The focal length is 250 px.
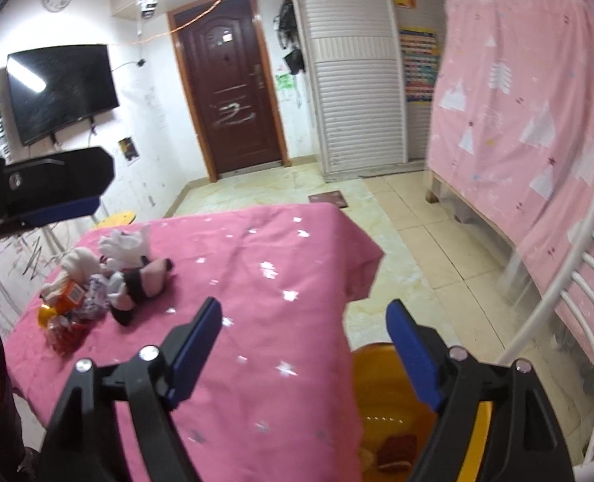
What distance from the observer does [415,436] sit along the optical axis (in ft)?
1.002

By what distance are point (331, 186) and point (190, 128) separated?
5.264ft

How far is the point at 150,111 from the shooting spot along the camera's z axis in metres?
1.878

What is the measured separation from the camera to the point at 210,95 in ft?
7.131

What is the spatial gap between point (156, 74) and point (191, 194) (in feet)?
4.607

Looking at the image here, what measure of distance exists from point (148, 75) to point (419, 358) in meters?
2.831

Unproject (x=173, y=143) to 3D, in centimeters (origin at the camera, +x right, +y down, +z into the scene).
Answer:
(-134.8, -105.3, 235.9)

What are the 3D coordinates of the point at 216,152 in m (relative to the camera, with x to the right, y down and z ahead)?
(-0.882, -0.965, 2.533)

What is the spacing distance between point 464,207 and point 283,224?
1.459 meters

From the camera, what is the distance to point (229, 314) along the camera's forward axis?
0.731 feet

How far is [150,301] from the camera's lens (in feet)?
0.825

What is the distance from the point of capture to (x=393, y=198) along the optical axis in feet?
5.816

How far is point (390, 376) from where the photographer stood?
300mm

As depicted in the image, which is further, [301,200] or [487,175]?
[301,200]

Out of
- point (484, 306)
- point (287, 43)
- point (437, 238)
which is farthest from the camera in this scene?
point (287, 43)

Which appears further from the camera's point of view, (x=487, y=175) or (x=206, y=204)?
(x=206, y=204)

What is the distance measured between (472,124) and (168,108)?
104.39 inches

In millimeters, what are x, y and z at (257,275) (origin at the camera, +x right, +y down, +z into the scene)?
(-41, 36, 260)

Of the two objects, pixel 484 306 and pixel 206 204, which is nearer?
pixel 484 306

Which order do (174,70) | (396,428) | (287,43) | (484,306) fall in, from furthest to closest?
1. (174,70)
2. (287,43)
3. (484,306)
4. (396,428)

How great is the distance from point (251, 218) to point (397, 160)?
81.06 inches

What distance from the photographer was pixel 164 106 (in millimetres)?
2096

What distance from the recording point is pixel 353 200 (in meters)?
1.832
